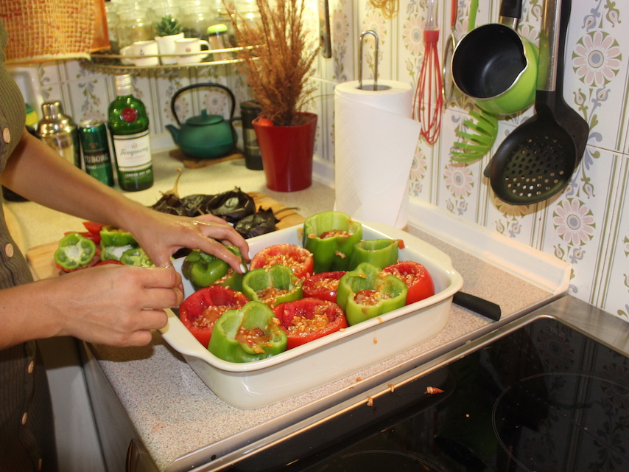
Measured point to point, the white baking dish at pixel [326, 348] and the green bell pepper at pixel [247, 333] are 0.10 m apart.
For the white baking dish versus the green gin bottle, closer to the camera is the white baking dish.
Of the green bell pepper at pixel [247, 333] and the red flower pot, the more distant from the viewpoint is the red flower pot.
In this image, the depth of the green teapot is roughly 1.77 m.
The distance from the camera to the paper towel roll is 1.27 m.
